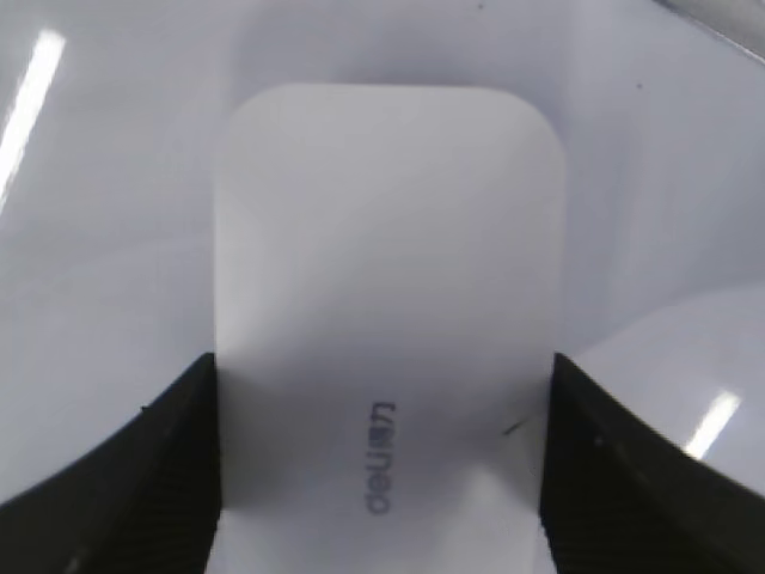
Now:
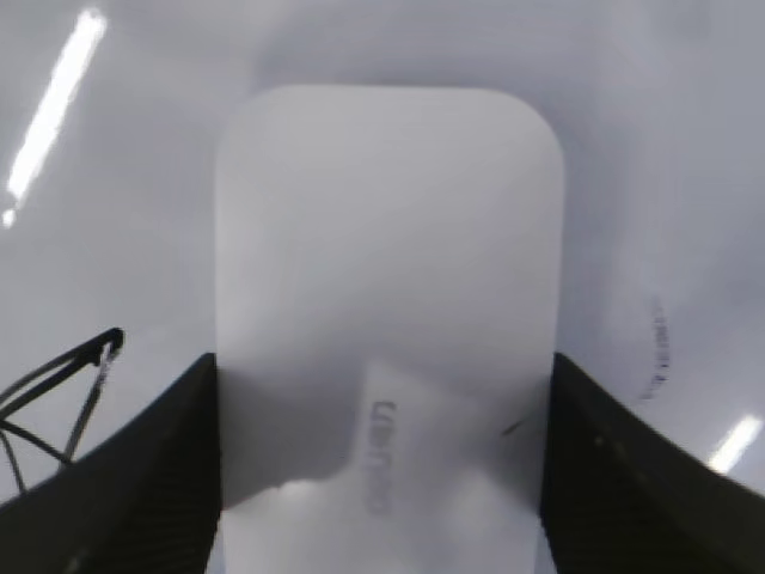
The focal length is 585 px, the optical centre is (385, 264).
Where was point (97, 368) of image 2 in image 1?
out of view
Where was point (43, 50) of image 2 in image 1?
out of view
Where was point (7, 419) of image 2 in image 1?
out of view
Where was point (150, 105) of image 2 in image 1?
out of view
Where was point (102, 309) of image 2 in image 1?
out of view
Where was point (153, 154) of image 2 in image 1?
out of view
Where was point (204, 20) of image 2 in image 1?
out of view
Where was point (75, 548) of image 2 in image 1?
on the gripper
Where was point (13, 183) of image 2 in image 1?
out of view
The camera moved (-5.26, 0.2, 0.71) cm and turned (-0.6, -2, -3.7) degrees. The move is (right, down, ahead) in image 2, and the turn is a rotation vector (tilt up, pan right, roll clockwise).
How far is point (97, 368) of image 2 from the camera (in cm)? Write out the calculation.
Match in image 1: out of view, so can't triangulate
Depth by eye ≈ 14.3 cm
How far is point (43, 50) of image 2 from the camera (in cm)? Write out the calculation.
Match in image 1: out of view, so can't triangulate
Depth by eye ≈ 12.6 cm
